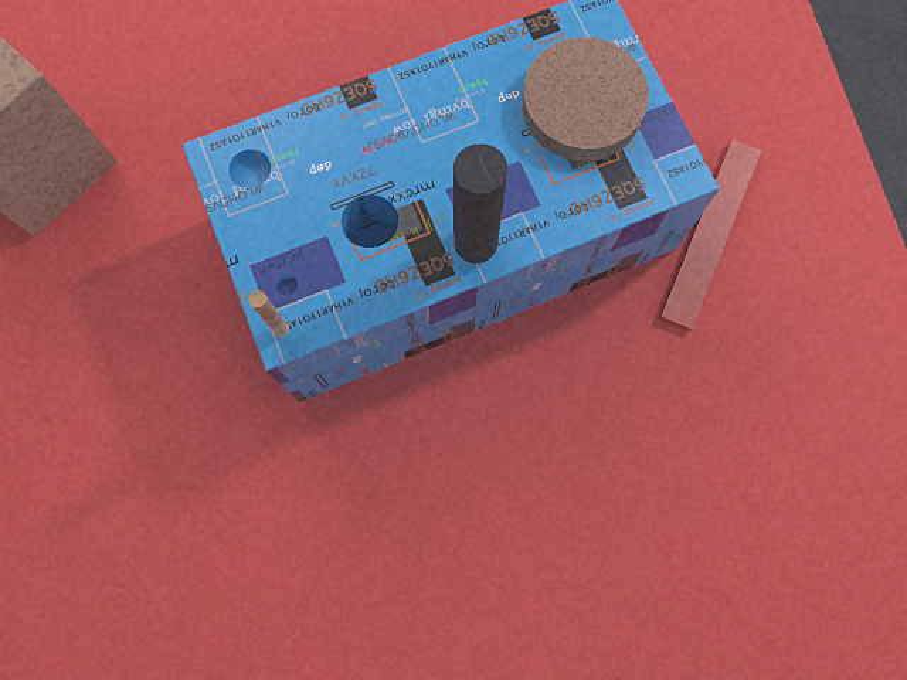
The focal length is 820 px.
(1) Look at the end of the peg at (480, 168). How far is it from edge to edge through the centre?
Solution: Approximately 2 centimetres.
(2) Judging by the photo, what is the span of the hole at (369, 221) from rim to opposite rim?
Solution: Approximately 2 centimetres.
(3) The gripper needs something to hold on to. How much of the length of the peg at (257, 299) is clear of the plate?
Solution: Approximately 4 centimetres.
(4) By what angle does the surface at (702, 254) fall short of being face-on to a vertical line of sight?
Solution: Approximately 0 deg.
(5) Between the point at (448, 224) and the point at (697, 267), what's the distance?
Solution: Approximately 14 centimetres.
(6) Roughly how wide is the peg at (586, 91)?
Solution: Approximately 5 centimetres.
